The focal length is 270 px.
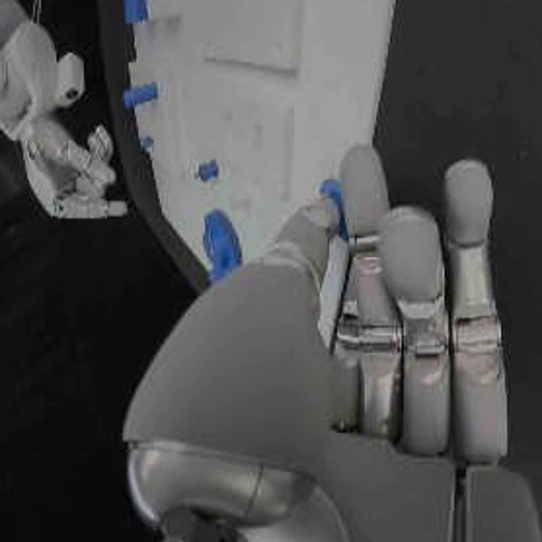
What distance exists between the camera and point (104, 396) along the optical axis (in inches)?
24.20

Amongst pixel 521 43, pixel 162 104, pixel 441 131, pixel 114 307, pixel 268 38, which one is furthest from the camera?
pixel 114 307

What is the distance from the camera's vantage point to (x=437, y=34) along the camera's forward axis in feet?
0.24

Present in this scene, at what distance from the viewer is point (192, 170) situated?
28.2cm

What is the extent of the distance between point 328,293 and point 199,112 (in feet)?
0.56

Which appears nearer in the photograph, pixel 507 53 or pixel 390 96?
pixel 507 53

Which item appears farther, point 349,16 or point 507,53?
point 349,16

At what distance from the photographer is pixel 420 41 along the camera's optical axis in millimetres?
81

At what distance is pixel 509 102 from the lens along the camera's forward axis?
6.4cm

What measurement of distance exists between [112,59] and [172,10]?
41.9cm

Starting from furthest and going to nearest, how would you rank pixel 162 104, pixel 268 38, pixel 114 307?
pixel 114 307 > pixel 162 104 > pixel 268 38

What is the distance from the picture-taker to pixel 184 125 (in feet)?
0.84

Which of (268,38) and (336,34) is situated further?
(268,38)

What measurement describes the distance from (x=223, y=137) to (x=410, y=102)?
152 mm

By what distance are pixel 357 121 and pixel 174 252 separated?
0.48 m

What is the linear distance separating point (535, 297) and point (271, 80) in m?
0.17

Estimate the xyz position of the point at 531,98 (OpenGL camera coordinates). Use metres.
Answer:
(0.093, 0.053, -0.057)

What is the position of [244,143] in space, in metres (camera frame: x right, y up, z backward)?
(-0.020, 0.073, -0.181)

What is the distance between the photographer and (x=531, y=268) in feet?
0.26

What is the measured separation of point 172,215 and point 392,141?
15.06 inches

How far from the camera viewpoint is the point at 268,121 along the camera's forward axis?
0.15 metres

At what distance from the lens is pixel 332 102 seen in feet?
0.40

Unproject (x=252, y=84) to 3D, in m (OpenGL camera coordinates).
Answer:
(-0.015, 0.098, -0.158)
